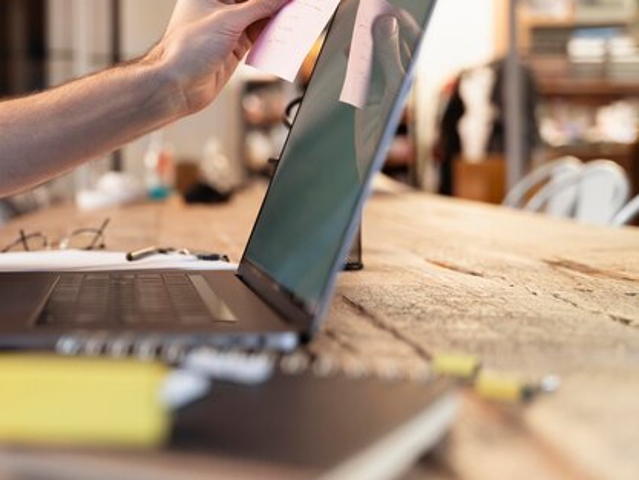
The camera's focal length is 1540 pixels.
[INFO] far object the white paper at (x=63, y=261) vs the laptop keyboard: The white paper.
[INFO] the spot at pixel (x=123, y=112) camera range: 116.6 cm.
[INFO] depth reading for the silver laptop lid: 88.2 cm.
